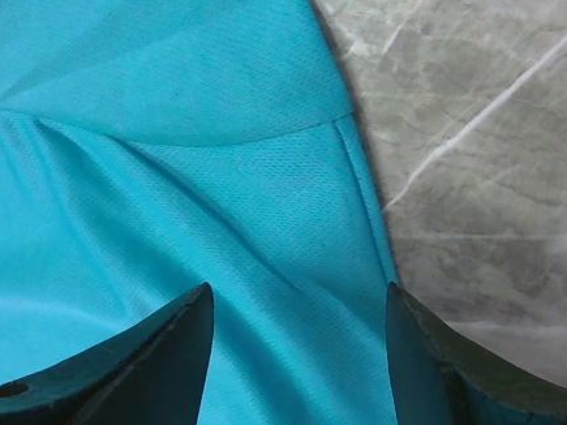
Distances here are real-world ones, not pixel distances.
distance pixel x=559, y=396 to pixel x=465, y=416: 1.4 centimeters
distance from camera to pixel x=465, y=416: 6.7 centimeters
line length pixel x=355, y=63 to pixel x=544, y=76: 4.9 centimeters
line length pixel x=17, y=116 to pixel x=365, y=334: 14.5 centimeters
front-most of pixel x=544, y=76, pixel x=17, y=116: pixel x=544, y=76
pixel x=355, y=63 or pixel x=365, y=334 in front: pixel x=355, y=63
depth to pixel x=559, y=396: 6.7 centimeters
